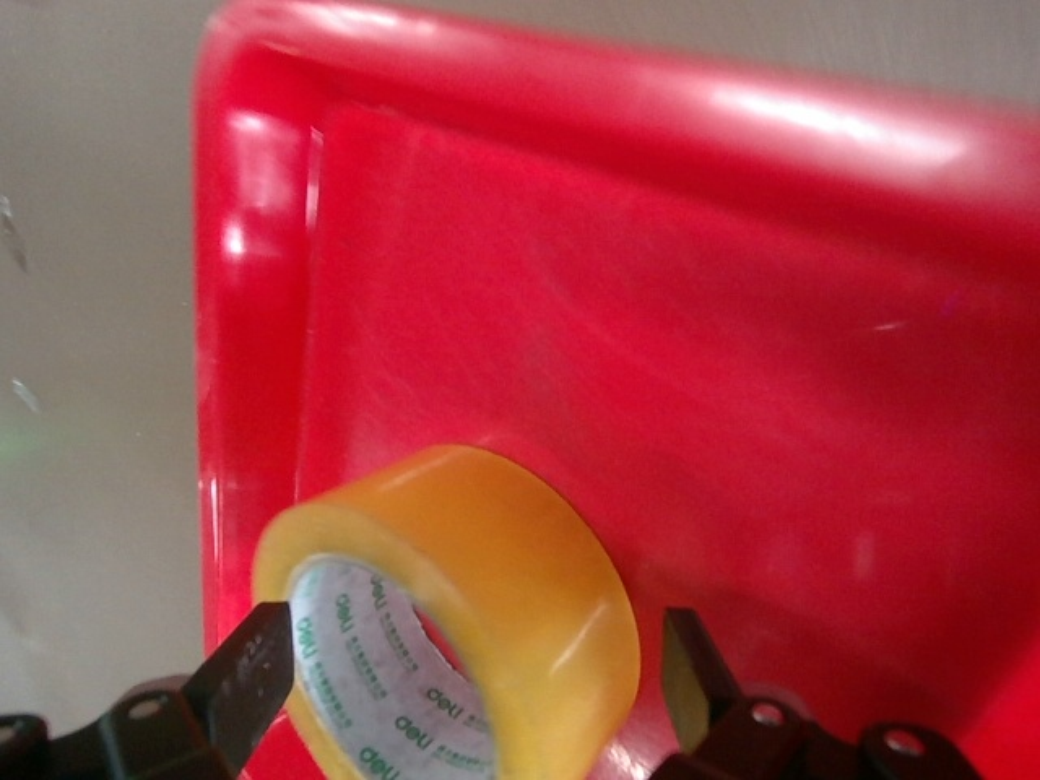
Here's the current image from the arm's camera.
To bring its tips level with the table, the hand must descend 3.1 centimeters.
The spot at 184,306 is 0.0 centimeters above the table.
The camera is 13.8 centimeters above the table.
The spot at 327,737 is 4.8 centimeters above the table.
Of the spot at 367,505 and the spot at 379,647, the spot at 379,647 is lower.
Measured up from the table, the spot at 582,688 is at 2.6 centimeters.
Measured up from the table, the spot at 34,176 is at 0.0 centimeters.
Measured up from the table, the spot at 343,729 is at 4.3 centimeters.
